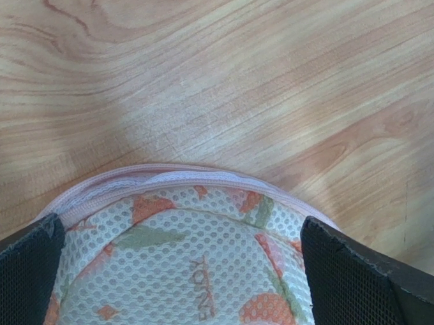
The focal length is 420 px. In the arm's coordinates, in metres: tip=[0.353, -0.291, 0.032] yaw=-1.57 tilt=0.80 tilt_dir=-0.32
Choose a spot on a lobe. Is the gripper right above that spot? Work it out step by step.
Lobe: pixel (180, 297)
Spot straight below the gripper: (175, 224)
Offset right in the picture: about 0.000 m
Offset up in the picture: about -0.025 m
Picture right, in the arm's axes = (cos(yaw), sin(yaw)) = (cos(-1.57), sin(-1.57)) = (0.001, -1.000)
Picture up, in the arm's axes = (-sin(yaw), cos(yaw)) = (1.000, 0.001)
Move = offset right * picture right + offset up * picture up = 0.000 * (0.001, -1.000) + (-0.025) * (1.000, 0.001) = (-0.025, 0.000) m
Goal = tip + move = (0.353, -0.291) + (-0.025, 0.000) = (0.328, -0.291) m
Length of the move = sqrt((-0.025)^2 + 0.000^2) = 0.025 m
Lined up (within 0.02 m)? 0.025 >= 0.02, so no
